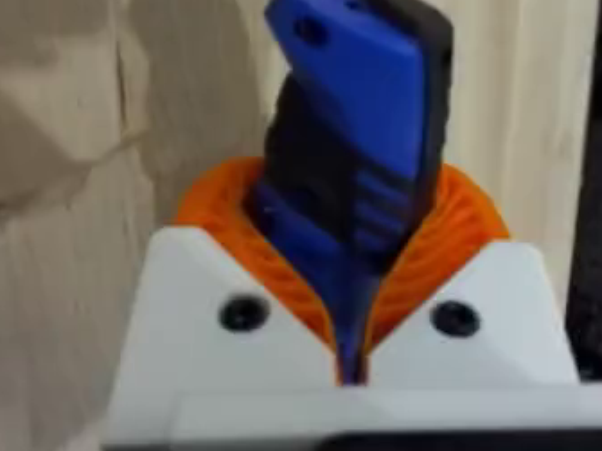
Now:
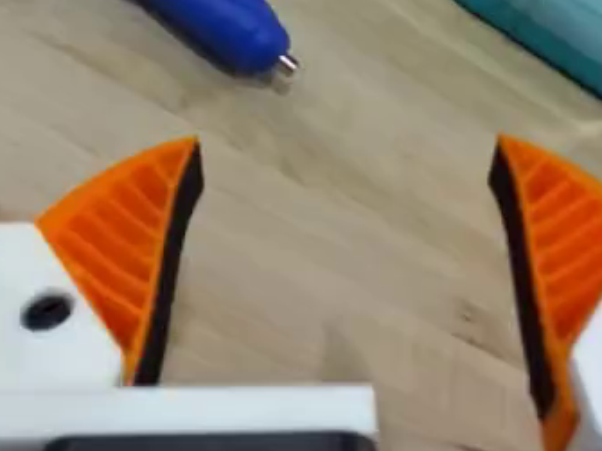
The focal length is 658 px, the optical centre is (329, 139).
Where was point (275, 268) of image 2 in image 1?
hidden
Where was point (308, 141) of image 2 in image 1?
hidden
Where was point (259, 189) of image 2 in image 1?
hidden
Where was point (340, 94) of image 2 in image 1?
hidden
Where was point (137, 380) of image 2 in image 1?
on the gripper
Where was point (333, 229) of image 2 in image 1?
hidden
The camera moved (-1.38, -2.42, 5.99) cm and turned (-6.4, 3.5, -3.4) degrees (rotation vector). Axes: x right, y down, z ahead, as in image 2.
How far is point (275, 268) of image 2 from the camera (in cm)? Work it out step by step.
Same point in image 1: hidden, so can't triangulate
Depth by eye ≈ 24.8 cm
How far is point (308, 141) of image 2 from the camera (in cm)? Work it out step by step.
Same point in image 1: hidden, so can't triangulate
Depth by eye ≈ 23.4 cm
